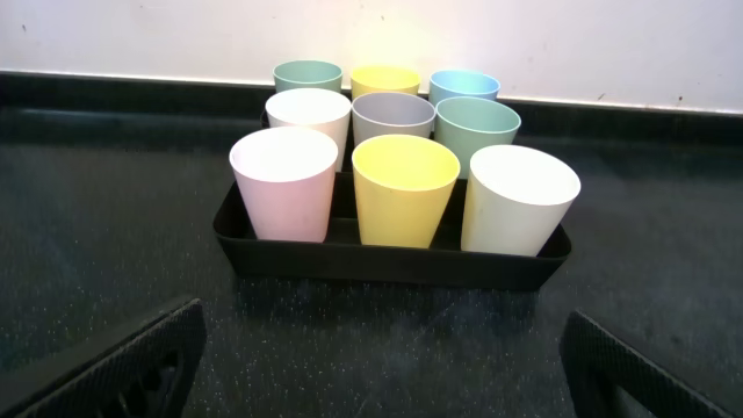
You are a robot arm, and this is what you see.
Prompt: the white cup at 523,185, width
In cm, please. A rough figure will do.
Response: It measures about 6 centimetres.

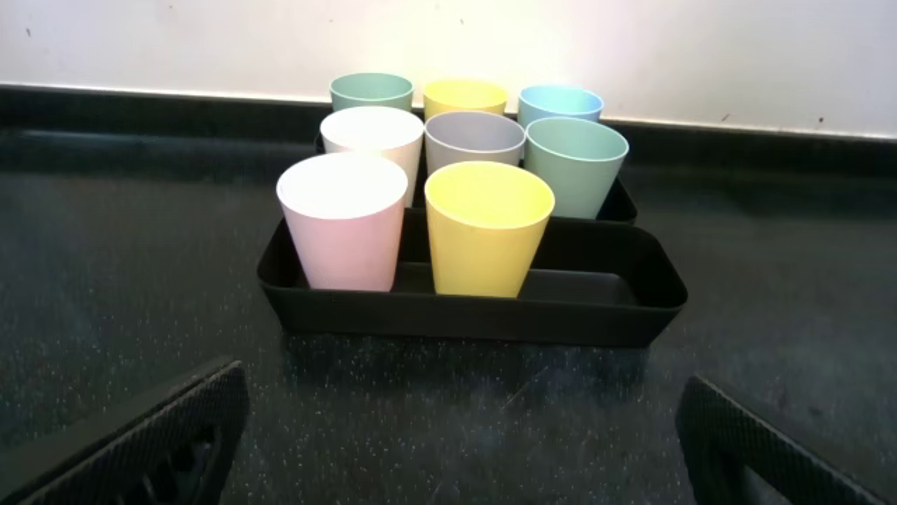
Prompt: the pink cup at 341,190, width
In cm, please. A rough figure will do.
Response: It measures about 6 centimetres.

